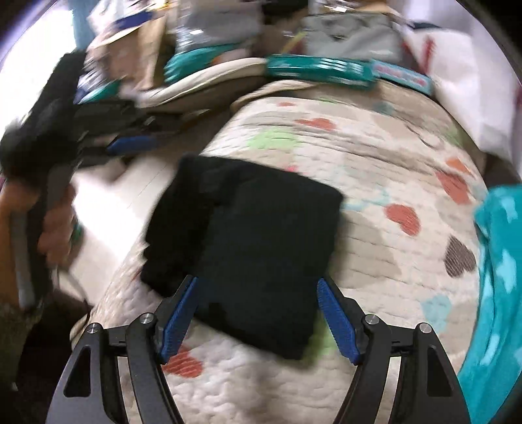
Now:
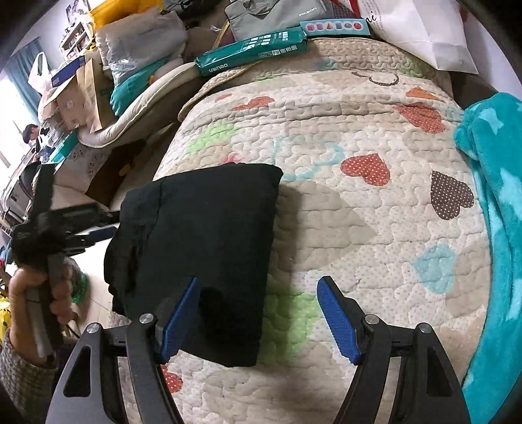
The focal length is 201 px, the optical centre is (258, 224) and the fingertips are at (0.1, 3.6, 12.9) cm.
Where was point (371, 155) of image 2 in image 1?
[408, 207]
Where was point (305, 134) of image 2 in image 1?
[360, 170]
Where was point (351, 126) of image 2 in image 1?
[398, 176]
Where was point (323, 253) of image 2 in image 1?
[360, 277]
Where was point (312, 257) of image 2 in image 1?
[351, 278]
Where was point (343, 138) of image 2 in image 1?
[390, 185]
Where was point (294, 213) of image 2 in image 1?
[342, 237]
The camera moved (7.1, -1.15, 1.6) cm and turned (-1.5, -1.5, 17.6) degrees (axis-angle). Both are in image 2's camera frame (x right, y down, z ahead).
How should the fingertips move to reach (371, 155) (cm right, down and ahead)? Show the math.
Same point in image 1: (408, 207)
Lens distortion: too large to triangulate
Estimated depth ≈ 22.4 cm
Right of the camera ≈ 14.9 cm
Down from the camera ≈ -9.2 cm
Offset = (right, down, depth) − fingertips = (14.9, -9.2, 22.4) − (0.1, 3.6, 12.9) = (14.8, -12.8, 9.5) cm
Between the fingers? no
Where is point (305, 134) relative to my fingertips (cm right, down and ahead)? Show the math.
Same point in image 1: (360, 170)
Lens distortion: too large to triangulate
Estimated depth ≈ 27.5 cm
Right of the camera ≈ 7.1 cm
Down from the camera ≈ -13.7 cm
Offset = (right, down, depth) − fingertips = (7.1, -13.7, 27.5) − (0.1, 3.6, 12.9) = (7.0, -17.3, 14.6) cm
Between the fingers? no
